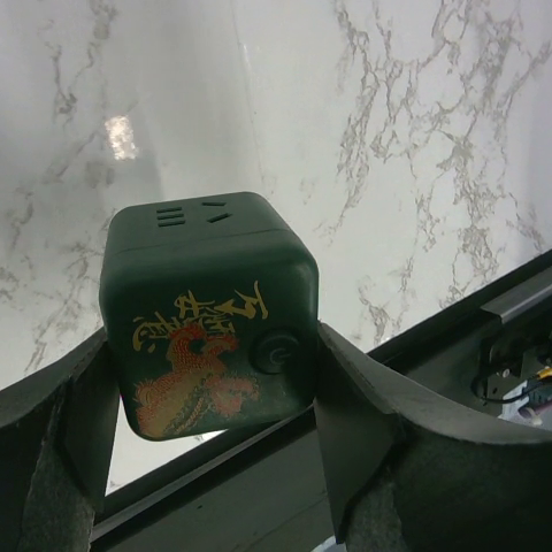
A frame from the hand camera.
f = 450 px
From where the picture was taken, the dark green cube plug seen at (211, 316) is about 0.11 m away.
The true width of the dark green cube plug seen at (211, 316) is 0.05 m.
